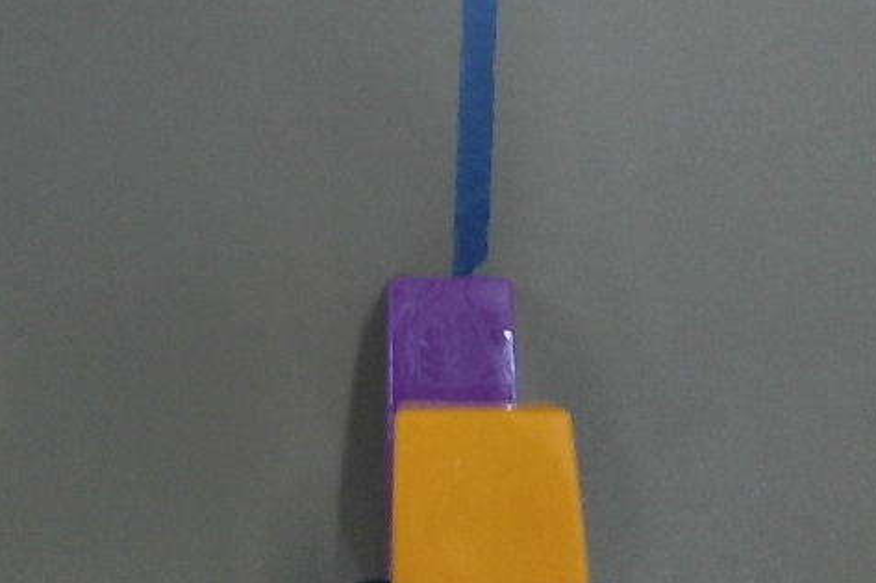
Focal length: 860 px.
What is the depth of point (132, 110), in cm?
23.6
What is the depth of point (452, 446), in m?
0.152
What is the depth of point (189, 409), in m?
0.229
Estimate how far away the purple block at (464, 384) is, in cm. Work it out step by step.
Physical size: about 2.9 cm
Opposite edges: (389, 384), (515, 384)
Size in the image = 515 - 389 = 126 px
Distance from the camera = focal length * physical size / size in the image = 860 * 2.9 / 126 = 19.8 cm
